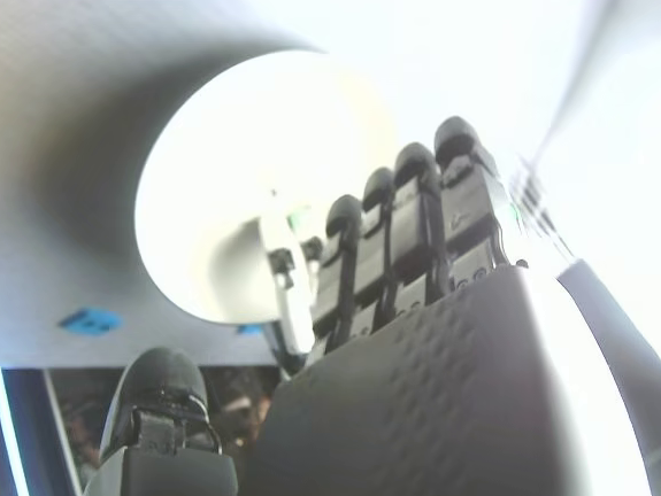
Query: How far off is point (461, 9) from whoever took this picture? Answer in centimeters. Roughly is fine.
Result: 24
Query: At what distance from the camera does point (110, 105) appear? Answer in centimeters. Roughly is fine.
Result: 19
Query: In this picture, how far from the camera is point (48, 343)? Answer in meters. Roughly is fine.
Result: 0.35
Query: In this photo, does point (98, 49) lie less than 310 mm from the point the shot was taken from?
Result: yes
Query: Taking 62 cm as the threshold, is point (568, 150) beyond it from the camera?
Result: no
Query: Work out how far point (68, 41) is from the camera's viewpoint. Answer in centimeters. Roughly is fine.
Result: 16
